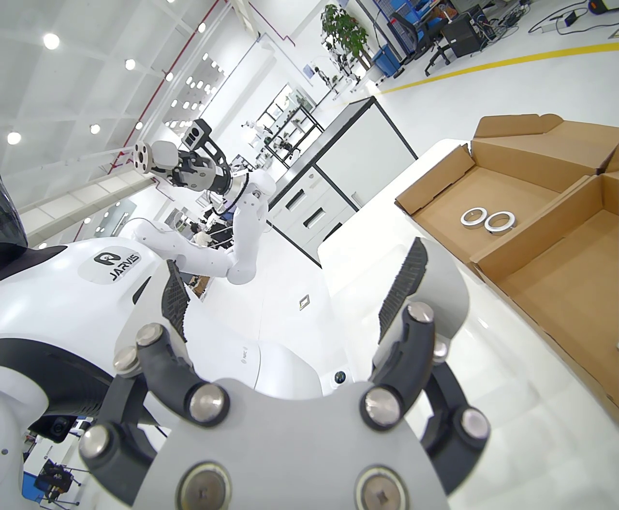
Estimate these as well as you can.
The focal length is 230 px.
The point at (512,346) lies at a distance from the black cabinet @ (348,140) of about 37in.
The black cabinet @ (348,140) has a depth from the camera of 39in.
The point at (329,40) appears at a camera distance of 169in.
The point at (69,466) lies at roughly 112in from the camera.
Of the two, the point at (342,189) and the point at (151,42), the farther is the point at (151,42).
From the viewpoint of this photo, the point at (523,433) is 9in away.
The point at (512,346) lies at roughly 12in from the camera.
